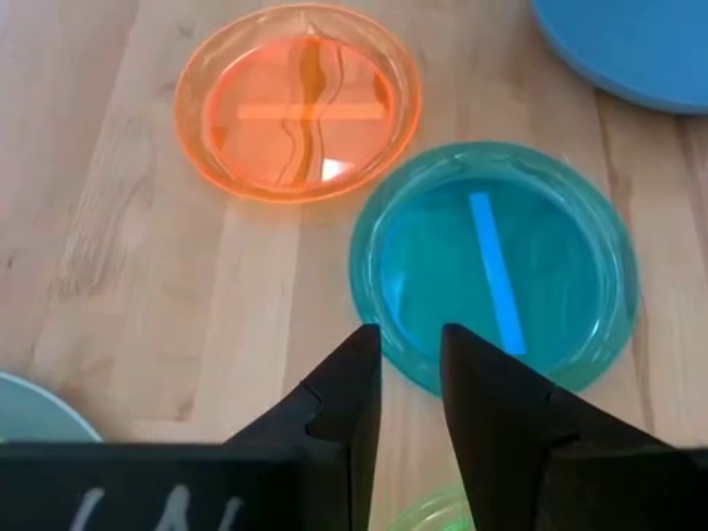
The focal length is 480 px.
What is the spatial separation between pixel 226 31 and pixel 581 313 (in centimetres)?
29.7

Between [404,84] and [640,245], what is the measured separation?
0.179m

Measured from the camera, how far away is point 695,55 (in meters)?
0.317

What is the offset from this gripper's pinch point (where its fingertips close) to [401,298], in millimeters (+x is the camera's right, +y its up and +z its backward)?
(14, 2, -157)

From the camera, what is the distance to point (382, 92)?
320mm

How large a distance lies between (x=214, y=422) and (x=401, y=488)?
3.97 inches

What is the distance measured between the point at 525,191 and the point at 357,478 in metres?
0.253

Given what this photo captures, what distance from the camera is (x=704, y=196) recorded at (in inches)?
11.12

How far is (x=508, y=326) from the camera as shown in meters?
0.258

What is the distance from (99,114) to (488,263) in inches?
10.75

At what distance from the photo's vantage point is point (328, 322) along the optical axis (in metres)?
0.264

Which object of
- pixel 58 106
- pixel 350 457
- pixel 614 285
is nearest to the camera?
pixel 350 457

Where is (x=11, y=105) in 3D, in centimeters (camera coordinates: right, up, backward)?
(-23.4, 10.9, -33.0)

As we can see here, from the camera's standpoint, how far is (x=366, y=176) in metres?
0.295

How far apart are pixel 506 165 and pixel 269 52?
18.3 cm

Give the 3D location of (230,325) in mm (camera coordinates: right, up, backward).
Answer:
(-68, -33, -267)

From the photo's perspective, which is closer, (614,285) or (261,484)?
(261,484)

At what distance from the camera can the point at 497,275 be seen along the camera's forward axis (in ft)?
0.883

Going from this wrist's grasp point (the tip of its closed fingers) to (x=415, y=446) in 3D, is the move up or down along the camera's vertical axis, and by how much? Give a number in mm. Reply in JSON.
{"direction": "down", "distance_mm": 71}

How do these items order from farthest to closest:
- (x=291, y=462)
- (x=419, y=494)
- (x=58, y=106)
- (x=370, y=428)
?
(x=58, y=106) > (x=419, y=494) > (x=370, y=428) > (x=291, y=462)

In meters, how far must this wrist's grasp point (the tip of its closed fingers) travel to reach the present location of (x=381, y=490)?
0.152

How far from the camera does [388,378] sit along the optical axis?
25.2 cm

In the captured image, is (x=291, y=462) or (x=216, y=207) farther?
(x=216, y=207)

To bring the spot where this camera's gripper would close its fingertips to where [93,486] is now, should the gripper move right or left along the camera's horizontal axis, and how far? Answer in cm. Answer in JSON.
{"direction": "left", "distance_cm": 3.3}

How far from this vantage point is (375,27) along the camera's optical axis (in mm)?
338

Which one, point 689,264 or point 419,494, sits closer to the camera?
point 419,494

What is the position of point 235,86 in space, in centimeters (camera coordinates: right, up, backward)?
(-8.0, 12.2, -32.7)
